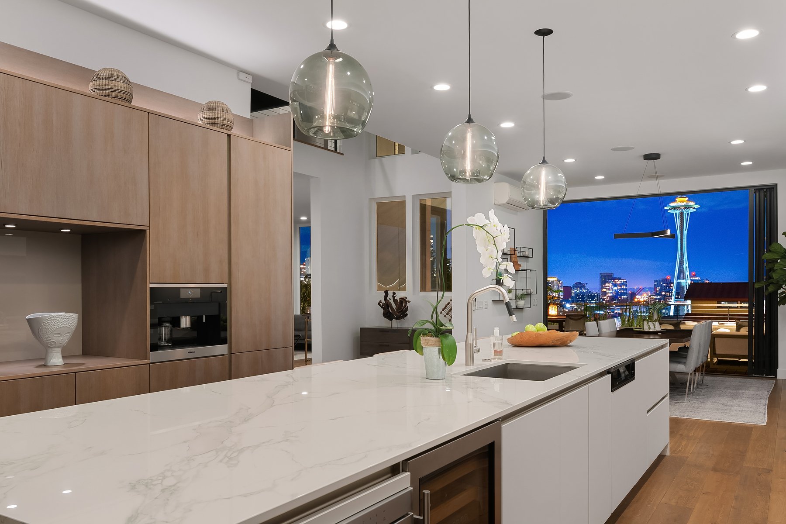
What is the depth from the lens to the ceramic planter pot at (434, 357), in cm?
222.5
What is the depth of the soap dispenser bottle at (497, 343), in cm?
296.1
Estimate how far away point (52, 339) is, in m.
2.939
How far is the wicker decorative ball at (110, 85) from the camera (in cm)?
313.3
